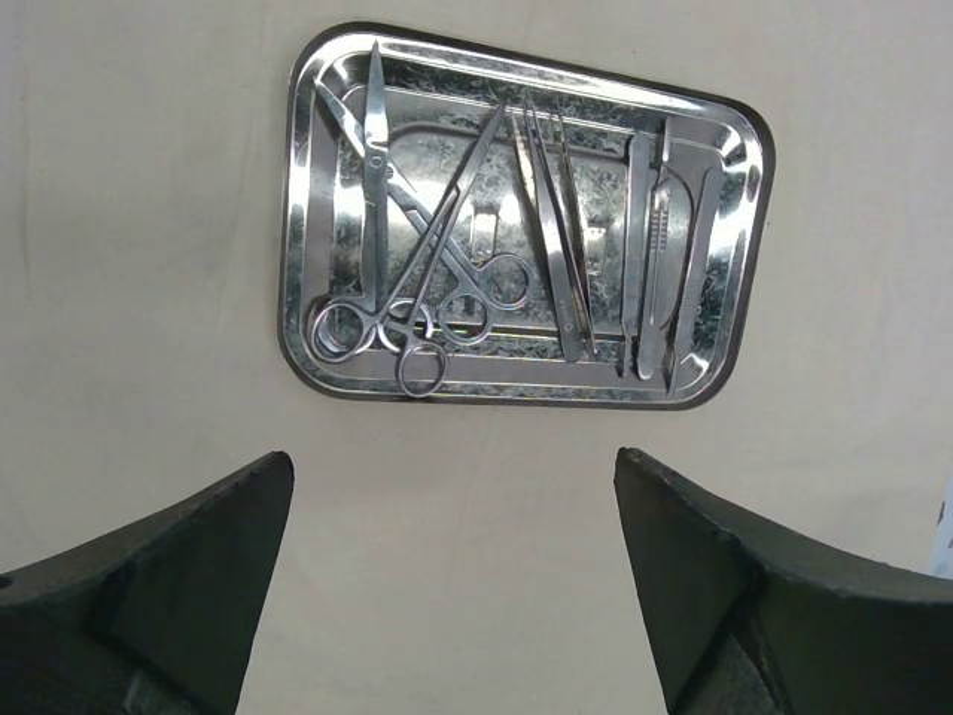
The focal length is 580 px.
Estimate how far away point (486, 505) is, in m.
0.316
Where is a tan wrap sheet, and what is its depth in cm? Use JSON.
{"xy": [149, 224], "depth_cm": 24.4}
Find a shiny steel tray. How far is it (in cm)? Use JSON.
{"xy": [517, 63], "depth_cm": 26.7}
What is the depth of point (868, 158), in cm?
33.2
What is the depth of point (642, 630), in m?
0.365
